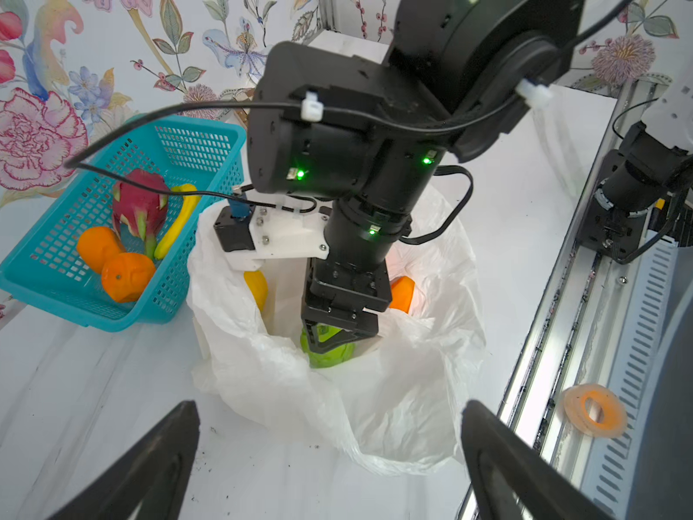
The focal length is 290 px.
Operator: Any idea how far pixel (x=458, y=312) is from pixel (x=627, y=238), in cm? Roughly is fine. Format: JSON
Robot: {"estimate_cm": 33}
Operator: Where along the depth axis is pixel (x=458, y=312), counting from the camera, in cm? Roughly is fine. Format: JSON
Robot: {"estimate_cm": 30}
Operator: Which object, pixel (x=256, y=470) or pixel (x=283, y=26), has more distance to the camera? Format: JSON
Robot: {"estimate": "pixel (x=283, y=26)"}
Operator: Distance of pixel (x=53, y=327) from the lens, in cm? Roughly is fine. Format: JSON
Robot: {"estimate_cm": 46}
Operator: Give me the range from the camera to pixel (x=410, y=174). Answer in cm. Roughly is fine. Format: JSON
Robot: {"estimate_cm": 18}
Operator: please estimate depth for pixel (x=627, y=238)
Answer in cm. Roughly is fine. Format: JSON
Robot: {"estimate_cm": 44}
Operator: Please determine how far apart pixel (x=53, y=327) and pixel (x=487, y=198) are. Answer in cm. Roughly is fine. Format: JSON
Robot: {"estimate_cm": 76}
